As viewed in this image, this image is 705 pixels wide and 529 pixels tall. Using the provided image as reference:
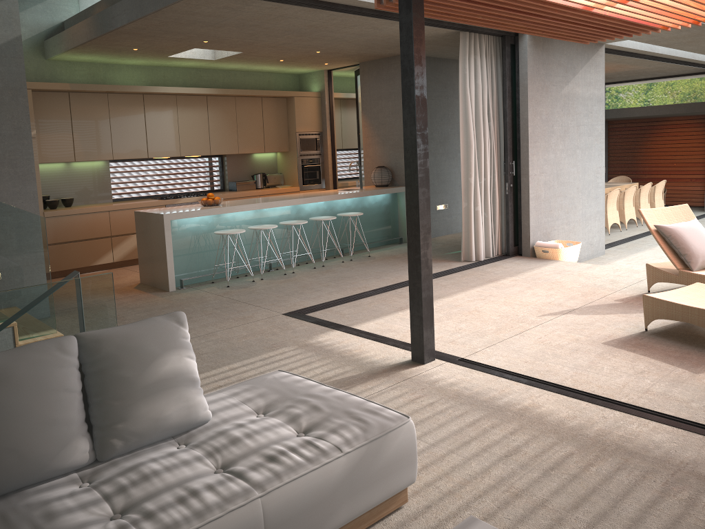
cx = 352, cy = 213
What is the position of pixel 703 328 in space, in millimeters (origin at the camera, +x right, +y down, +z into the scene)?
(2817, 922, 4886)

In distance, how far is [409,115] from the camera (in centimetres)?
416

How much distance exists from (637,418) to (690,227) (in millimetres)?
3292

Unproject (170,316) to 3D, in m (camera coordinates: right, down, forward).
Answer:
(-0.79, 0.45, 2.65)

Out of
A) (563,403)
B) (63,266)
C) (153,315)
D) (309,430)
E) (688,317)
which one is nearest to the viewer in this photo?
(309,430)

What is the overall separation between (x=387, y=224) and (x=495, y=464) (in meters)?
6.76

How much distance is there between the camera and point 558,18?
6173mm

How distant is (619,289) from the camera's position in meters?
6.23

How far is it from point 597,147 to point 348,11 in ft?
16.7

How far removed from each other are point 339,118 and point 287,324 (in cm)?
675

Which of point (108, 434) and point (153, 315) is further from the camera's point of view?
point (153, 315)

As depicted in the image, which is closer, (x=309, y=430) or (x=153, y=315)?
(x=309, y=430)

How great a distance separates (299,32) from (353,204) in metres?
2.81

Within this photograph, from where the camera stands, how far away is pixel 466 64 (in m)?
7.68

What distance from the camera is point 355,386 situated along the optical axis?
13.0ft

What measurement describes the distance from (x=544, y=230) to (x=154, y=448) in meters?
6.90

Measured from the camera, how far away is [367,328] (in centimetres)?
530

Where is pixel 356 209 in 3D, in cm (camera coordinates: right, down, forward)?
(7, -6, 915)

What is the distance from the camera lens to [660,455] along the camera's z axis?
9.66 ft

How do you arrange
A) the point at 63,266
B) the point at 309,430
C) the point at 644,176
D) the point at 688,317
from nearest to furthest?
the point at 309,430 < the point at 688,317 < the point at 63,266 < the point at 644,176

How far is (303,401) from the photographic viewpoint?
278 cm

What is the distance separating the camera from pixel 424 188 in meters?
4.21
